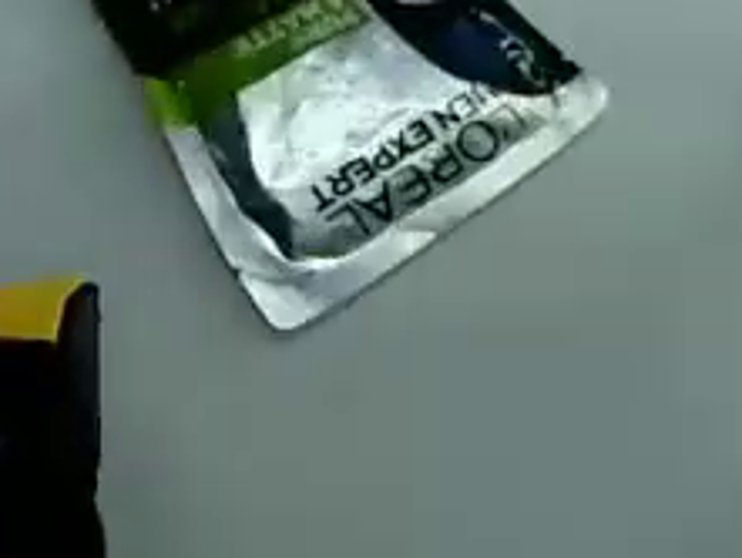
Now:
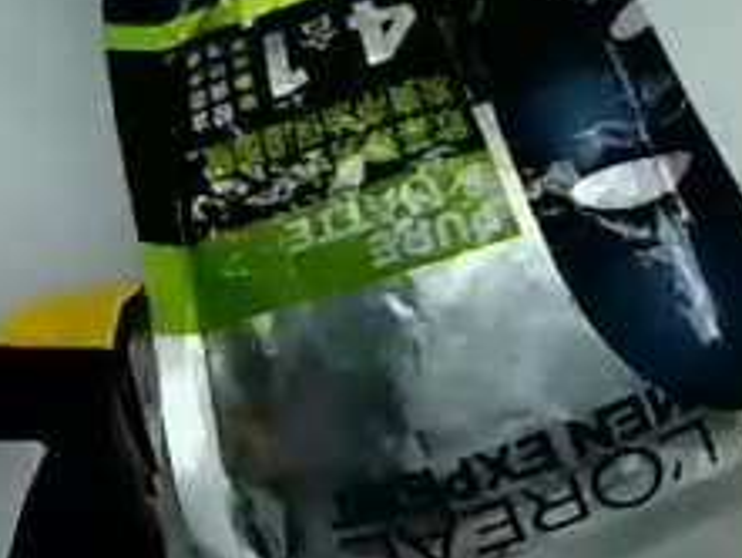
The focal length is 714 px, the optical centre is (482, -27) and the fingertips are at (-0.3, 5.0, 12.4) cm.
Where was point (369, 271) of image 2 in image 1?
[289, 55]
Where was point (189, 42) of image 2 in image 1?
out of view
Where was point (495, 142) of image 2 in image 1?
out of view
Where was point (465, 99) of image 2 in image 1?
out of view
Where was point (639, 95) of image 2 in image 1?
out of view
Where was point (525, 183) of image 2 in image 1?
out of view
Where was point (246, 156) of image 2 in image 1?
[194, 15]
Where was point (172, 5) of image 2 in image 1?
out of view
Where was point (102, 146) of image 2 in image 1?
[90, 34]
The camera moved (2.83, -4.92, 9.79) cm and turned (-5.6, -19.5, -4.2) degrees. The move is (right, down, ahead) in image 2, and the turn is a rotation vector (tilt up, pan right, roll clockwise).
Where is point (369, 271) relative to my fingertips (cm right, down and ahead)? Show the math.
Match in image 1: (289, 55)
Lens distortion: significant, but it mostly cancels in the depth
Without the rotation = (289, 55) rotated by (5.6, 19.5, 4.2) degrees = (534, -22)
Shift in y = -22 - 271 = -293 px
Pixels from centre = -22 - (-27) = 5 px
Depth = (focal length * move down - pixels from centre * move ahead) / shift = (714 * (-4.92) - 5 * 9.79) / (-293) = (-3512.88 - 48.95) / (-293) = -3561.83 / (-293) = 12.2 cm
Right of the camera ~ -2.1 cm
Down from the camera ~ 5.5 cm
Offset = (right, down, depth) - fingertips = (-2.1, 5.5, 12.2) - (-0.3, 5.0, 12.4) = (-1.8, 0.5, -0.2) cm
Between the fingers? yes
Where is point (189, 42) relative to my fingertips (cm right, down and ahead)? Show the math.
Match in image 1: out of view, so can't triangulate
Depth ~ 15.0 cm
Right of the camera ~ -6.6 cm
Down from the camera ~ 1.5 cm
Offset = (right, down, depth) - fingertips = (-6.6, 1.5, 15.0) - (-0.3, 5.0, 12.4) = (-6.3, -3.5, 2.6) cm
Between the fingers? no
